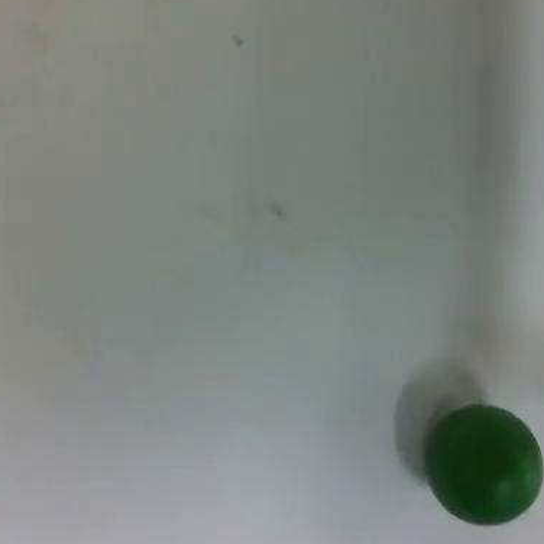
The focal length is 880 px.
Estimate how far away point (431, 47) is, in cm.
32.8
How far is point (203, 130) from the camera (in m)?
0.294
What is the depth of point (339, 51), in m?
0.312
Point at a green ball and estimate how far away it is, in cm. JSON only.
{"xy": [485, 463], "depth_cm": 31.8}
